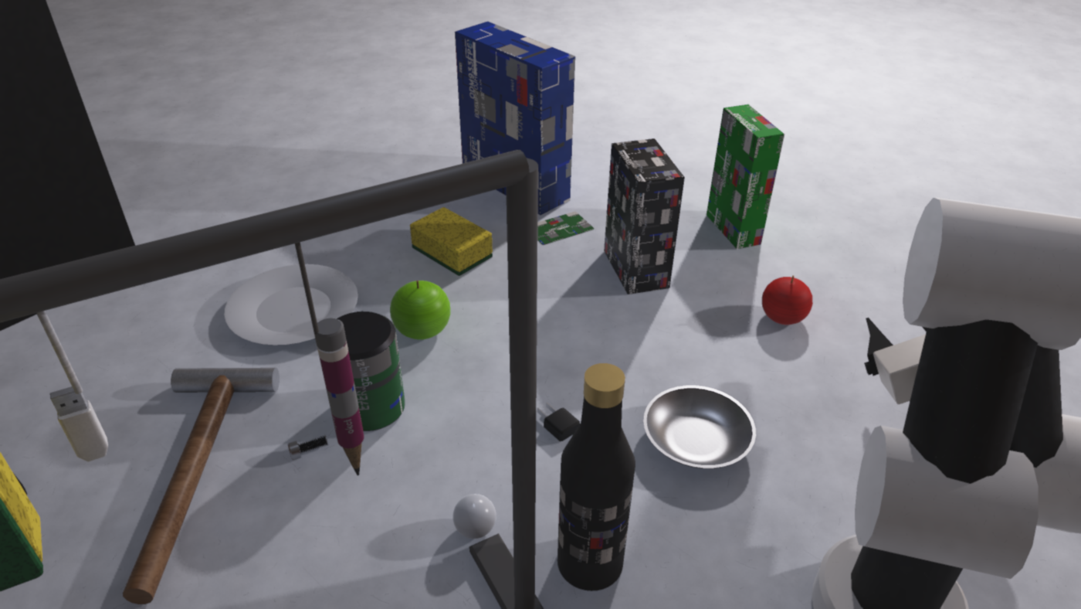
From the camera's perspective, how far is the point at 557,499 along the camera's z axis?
79.5cm

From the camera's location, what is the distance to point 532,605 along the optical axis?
677 millimetres

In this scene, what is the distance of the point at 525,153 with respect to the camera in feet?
3.801

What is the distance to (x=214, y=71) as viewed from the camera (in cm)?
159.6

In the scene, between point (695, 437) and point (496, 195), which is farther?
point (496, 195)

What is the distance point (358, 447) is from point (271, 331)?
0.547 meters

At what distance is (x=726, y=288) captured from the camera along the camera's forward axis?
106.2 cm

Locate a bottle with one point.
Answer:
[596, 486]

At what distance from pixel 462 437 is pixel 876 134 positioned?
0.968 meters

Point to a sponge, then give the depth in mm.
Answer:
(451,240), 1073 mm

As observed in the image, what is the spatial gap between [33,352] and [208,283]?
211 mm

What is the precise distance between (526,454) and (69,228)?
1.721 ft

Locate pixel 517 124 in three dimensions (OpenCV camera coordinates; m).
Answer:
(-0.032, -0.253, 1.142)

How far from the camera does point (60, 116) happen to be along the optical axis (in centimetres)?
73.1

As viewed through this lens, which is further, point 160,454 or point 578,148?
point 578,148

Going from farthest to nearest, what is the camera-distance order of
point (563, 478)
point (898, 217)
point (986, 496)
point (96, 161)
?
point (898, 217) → point (96, 161) → point (563, 478) → point (986, 496)

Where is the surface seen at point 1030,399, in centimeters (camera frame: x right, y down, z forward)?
(35.1, 6.8, 58.4)

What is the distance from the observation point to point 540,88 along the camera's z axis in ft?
3.528

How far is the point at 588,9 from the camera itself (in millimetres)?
1892
